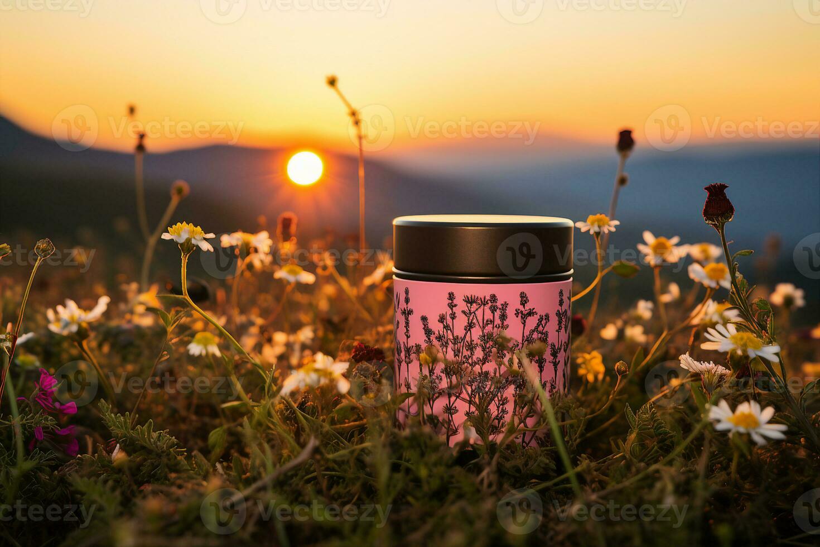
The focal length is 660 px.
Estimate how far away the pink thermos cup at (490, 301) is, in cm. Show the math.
Edges: (494, 214), (494, 441)
Actual size ≈ 9.4 cm
Size in pixels = 441 − 214 = 227 px
Distance = focal length × actual size / size in pixels = 660 × 9.4 / 227 = 27.3 cm
